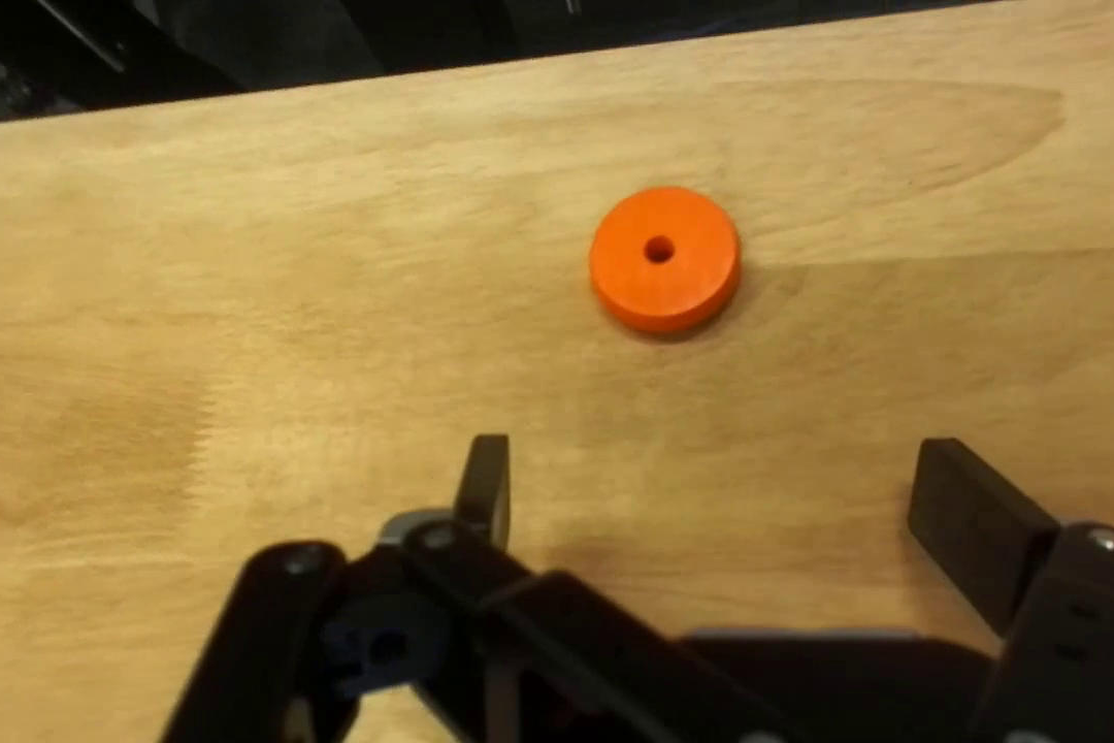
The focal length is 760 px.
grip width for the orange disc (cm)	4
the orange disc observed depth (cm)	18
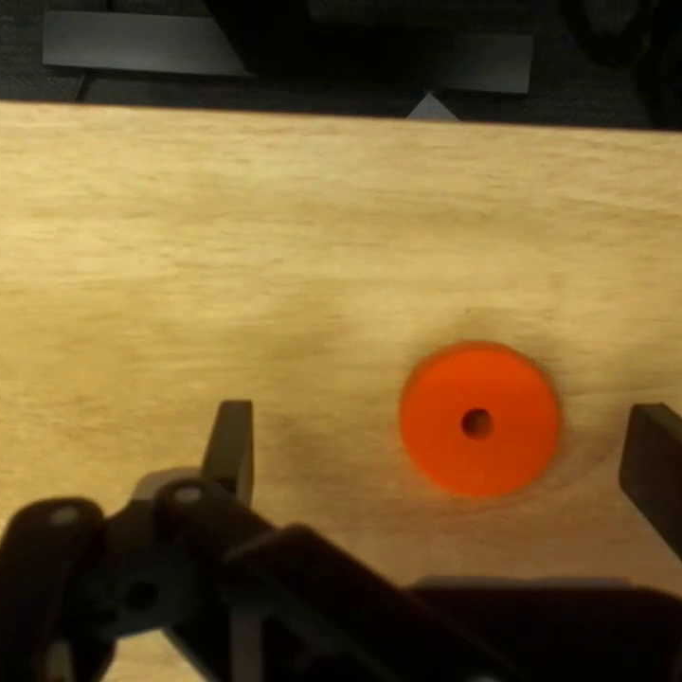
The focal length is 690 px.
grip width for the flat round orange disc (cm)	4
the yellow-brown wooden table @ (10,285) observed depth (cm)	18
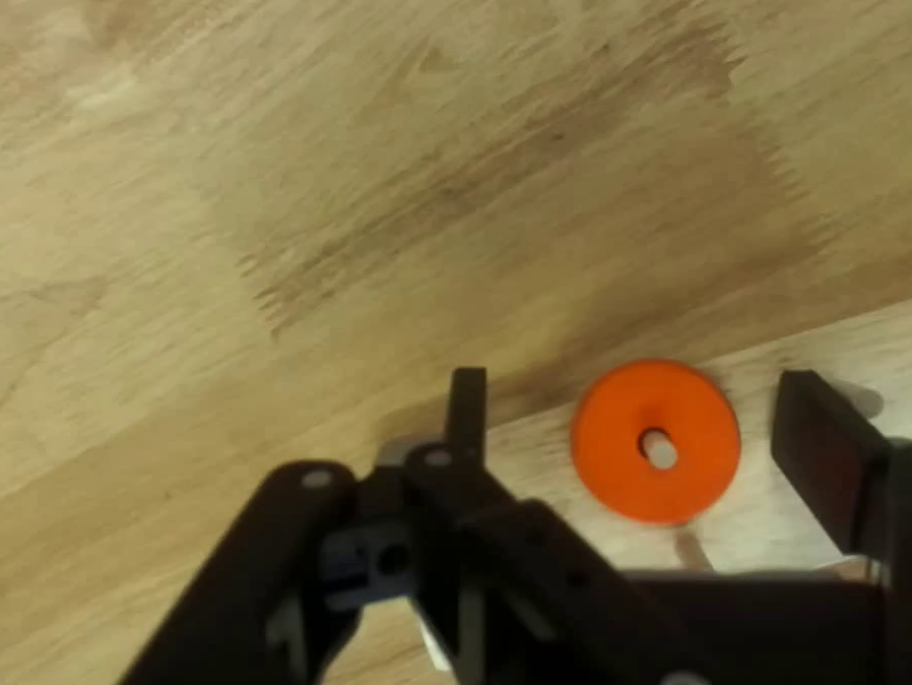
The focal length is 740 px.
grip width for the disc (cm)	4
the disc observed depth (cm)	18
